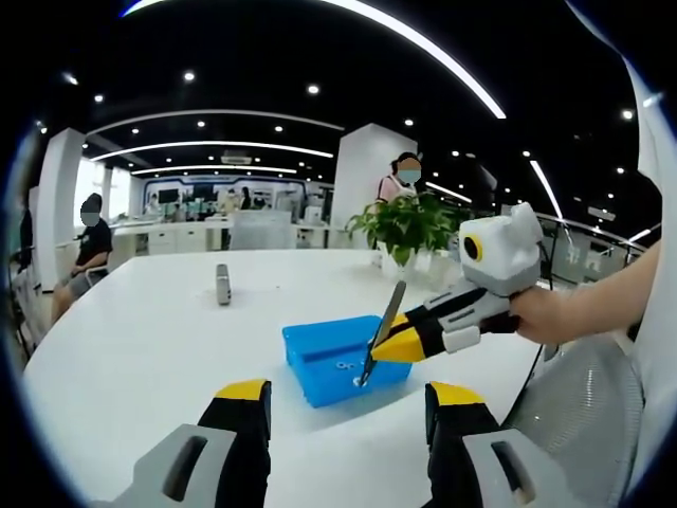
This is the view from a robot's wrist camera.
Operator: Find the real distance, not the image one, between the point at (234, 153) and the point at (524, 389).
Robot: about 554.3 cm
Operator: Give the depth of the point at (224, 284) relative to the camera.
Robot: about 43.4 cm
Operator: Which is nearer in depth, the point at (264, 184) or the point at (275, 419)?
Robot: the point at (275, 419)
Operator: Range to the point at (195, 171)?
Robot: about 374.0 cm
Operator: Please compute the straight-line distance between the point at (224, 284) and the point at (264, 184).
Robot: about 477.9 cm
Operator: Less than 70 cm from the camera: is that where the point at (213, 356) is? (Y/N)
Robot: Y
